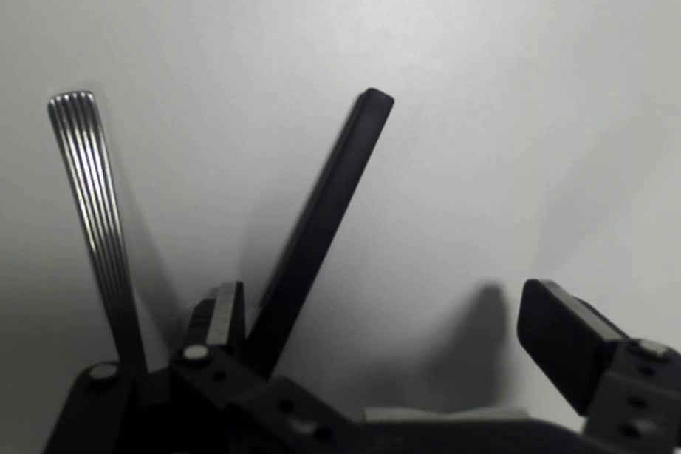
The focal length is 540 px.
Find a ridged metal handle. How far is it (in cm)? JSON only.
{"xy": [74, 112], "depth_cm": 16.1}
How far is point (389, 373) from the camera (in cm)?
18.5
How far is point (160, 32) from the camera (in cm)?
16.0
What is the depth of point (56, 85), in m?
0.160
